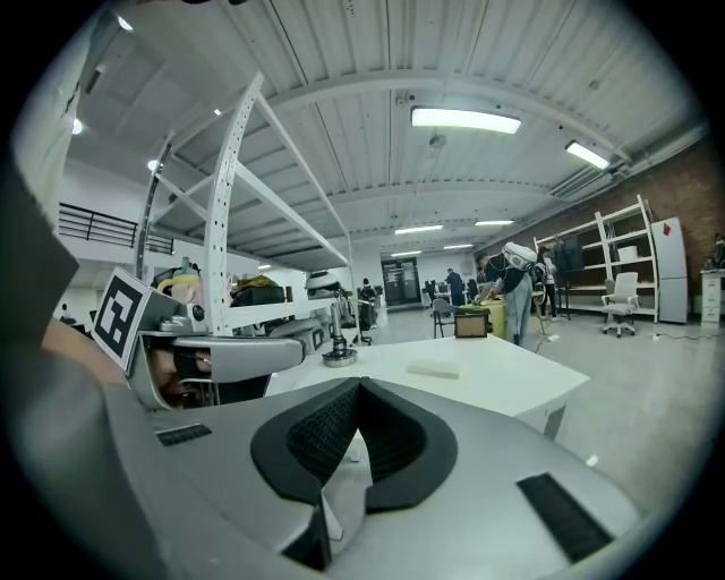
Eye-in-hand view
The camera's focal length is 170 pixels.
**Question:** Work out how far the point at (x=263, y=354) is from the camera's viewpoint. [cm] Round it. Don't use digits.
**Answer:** twelve centimetres

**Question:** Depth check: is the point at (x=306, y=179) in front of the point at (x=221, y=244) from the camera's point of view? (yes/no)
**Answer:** no

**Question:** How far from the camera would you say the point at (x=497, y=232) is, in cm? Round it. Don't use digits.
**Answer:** four hundred twenty-eight centimetres

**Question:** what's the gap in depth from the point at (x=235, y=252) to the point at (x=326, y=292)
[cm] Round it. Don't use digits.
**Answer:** thirty-seven centimetres

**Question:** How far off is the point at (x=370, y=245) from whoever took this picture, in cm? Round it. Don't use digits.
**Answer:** four hundred sixty-three centimetres

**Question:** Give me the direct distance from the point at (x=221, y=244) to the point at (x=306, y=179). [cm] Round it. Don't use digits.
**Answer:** ninety-four centimetres

